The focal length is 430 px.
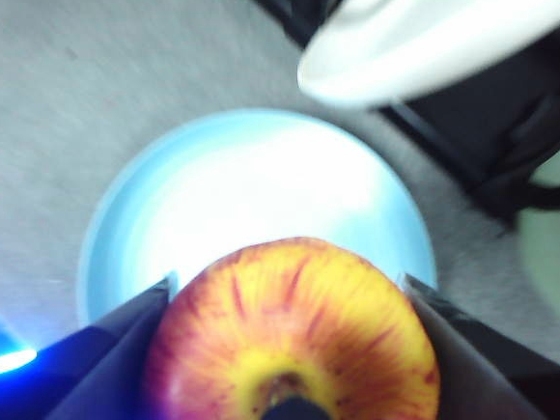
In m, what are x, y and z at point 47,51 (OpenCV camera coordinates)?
(-0.151, -0.103, 0.285)

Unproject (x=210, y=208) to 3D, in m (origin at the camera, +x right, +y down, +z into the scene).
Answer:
(-0.043, -0.001, 0.271)

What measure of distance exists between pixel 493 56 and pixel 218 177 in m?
0.173

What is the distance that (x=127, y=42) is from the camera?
0.283 meters

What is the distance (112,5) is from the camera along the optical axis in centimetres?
28.6

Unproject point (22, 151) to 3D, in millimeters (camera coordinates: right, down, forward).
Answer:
(-164, -38, 282)

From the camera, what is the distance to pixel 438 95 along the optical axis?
27.0 cm

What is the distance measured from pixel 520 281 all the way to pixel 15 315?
31.2cm

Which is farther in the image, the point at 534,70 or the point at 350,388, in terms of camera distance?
the point at 534,70

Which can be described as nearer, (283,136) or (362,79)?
(362,79)

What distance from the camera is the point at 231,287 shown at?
8.9 cm

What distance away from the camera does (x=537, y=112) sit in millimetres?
262

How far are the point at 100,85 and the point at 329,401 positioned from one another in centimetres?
26.0

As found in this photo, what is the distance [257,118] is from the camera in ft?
0.834

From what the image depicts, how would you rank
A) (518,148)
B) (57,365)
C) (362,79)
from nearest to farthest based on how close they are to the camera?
1. (57,365)
2. (362,79)
3. (518,148)

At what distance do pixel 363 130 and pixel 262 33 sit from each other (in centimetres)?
9.1

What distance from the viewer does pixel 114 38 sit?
0.284 meters

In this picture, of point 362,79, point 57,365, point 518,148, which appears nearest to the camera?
point 57,365

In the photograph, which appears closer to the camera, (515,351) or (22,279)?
(515,351)

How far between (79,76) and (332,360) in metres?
0.267

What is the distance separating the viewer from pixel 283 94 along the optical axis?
10.93 inches

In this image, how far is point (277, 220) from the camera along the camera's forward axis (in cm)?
27.1

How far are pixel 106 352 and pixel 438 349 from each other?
0.242ft
